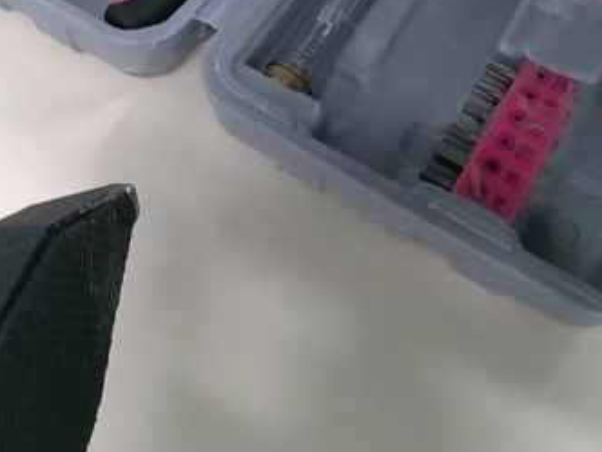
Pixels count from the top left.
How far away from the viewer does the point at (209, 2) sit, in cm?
It's about 18.0 cm away.
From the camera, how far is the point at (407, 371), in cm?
Its depth is about 16.4 cm.
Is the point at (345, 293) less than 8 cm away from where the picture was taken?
No
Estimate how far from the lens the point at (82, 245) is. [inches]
That's 3.3 in.
